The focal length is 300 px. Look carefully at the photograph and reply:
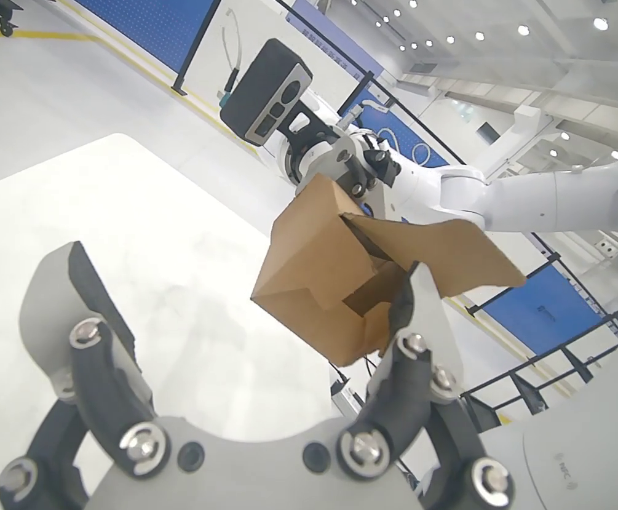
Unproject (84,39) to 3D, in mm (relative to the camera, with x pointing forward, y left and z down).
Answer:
(2116, 1904, -1869)

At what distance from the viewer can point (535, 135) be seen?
486.8 cm

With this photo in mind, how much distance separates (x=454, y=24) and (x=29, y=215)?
22.379 ft

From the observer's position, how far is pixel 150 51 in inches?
98.55

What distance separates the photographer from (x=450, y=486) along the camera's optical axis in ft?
0.231

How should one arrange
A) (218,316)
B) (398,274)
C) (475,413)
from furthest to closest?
(475,413)
(218,316)
(398,274)

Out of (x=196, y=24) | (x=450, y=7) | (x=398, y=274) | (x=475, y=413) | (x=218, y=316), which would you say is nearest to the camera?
(x=398, y=274)

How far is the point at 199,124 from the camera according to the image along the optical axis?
2.493 meters

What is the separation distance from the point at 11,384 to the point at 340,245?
1.014 feet

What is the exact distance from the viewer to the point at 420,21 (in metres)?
5.304

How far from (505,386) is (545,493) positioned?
3011 mm

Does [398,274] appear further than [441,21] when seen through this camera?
No

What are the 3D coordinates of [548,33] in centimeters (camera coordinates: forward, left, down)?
(430.5, -341.6, -312.4)

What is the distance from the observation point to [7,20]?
138.6 cm

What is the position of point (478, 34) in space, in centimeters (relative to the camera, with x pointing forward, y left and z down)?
(505.8, -283.1, -365.0)

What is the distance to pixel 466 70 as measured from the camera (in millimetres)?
5611

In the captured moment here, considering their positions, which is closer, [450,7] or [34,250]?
[34,250]

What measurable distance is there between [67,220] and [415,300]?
44.7 cm

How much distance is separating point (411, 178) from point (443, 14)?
6466 millimetres

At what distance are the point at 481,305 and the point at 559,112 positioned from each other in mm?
3195

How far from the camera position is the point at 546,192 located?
17.91 inches

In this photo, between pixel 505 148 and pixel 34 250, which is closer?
pixel 34 250

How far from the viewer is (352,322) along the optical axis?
7.64 inches
